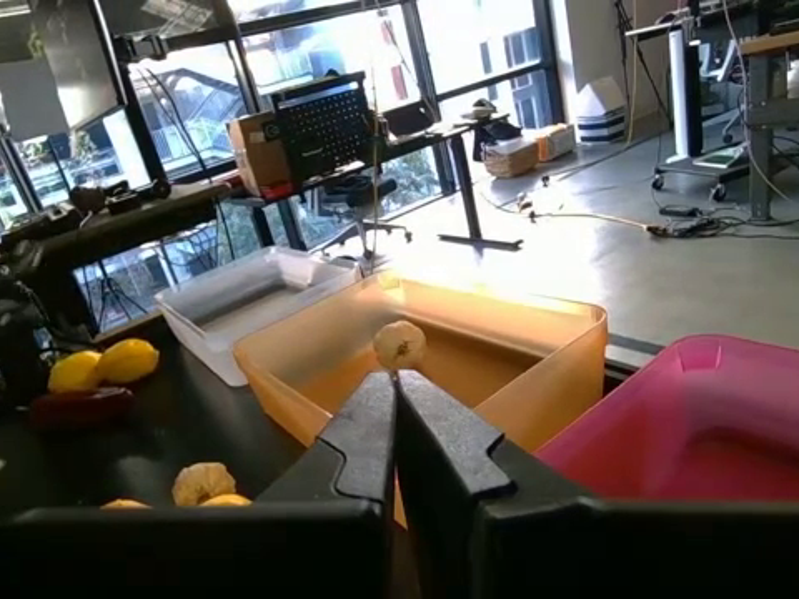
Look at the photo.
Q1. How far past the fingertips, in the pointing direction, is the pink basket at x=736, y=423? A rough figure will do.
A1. approx. 6 inches

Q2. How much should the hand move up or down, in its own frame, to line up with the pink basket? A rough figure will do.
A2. 4 inches down

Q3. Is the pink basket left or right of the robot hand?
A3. right

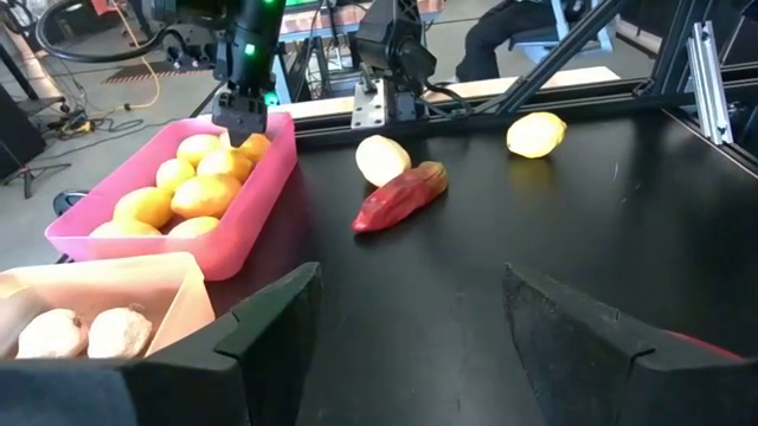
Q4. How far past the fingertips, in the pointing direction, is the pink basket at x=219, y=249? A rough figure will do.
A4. approx. 9 inches

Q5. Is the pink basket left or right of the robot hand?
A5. left

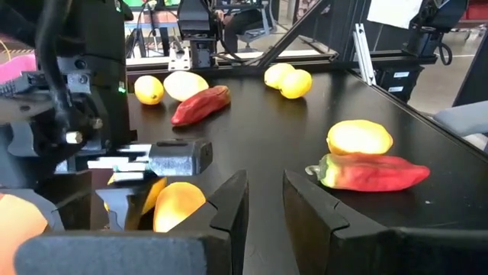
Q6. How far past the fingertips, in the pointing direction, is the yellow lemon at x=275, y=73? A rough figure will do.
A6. approx. 17 inches

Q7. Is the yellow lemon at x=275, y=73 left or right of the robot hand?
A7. right

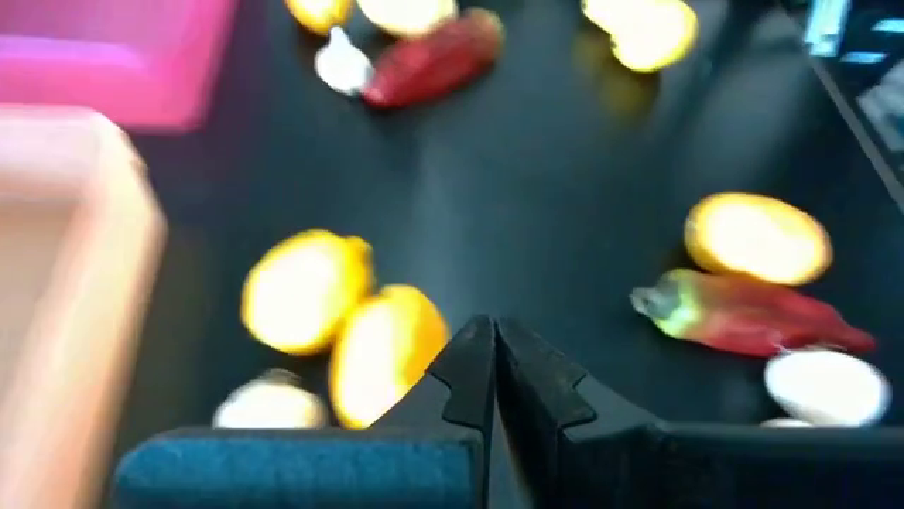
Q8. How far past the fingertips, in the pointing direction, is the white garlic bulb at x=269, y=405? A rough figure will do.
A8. approx. 3 inches

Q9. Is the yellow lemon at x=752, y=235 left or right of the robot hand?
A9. right

